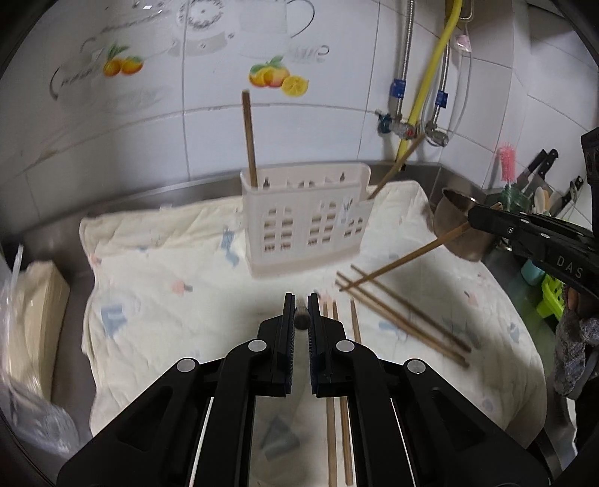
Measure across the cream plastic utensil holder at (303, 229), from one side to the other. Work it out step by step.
True size ≈ 15.2 cm
Opposite edges: (305, 165), (312, 267)
Size in the image = √((312 − 305)² + (267 − 165)²) = 102 px
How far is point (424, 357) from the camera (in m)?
0.243
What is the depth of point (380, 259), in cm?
38.8
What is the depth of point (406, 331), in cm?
27.5
